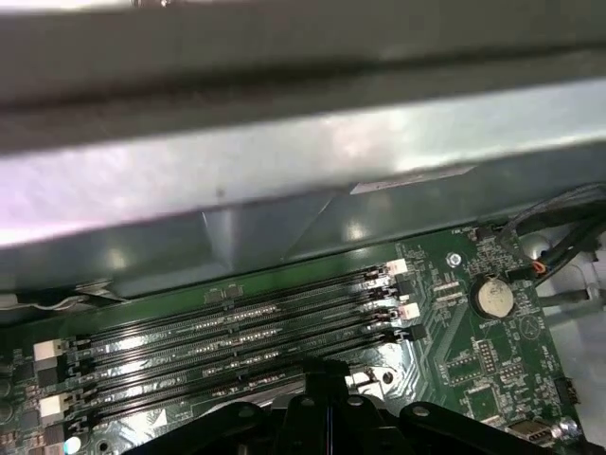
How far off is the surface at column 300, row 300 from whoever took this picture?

~17.8 centimeters

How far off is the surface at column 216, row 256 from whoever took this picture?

~14.1 centimeters

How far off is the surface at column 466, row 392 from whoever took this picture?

~18.6 centimeters

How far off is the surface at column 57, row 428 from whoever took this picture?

~13.7 centimeters

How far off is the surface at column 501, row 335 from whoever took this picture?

~19.5 centimeters

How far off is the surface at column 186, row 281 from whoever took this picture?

~16.6 centimeters

